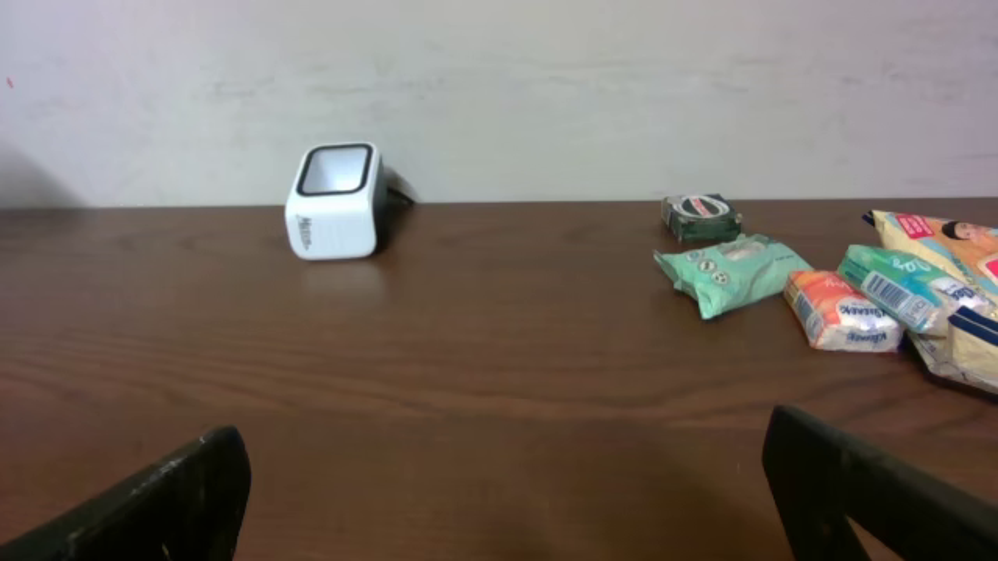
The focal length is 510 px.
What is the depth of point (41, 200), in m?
0.702
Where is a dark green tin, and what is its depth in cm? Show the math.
Location: (697, 217)
Edges: (665, 218), (741, 218)
Apparent span = 741 - 665 = 76 px
Physical span ≈ 7.2 cm
Depth = focal length * physical span / apparent span = 510 * 7.2 / 76 = 48.3 cm
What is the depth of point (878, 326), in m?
0.339
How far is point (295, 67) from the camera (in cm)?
56.9
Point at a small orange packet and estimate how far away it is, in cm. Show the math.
Location: (844, 309)
Edges: (815, 348), (859, 293)
Apparent span = sqrt((859 - 815)^2 + (348 - 293)^2) = 70 px
Physical span ≈ 4.9 cm
Depth = focal length * physical span / apparent span = 510 * 4.9 / 70 = 35.7 cm
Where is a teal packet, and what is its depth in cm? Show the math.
Location: (729, 271)
Edges: (674, 288), (804, 259)
Apparent span = sqrt((804 - 674)^2 + (288 - 259)^2) = 133 px
Physical span ≈ 10.9 cm
Depth = focal length * physical span / apparent span = 510 * 10.9 / 133 = 41.8 cm
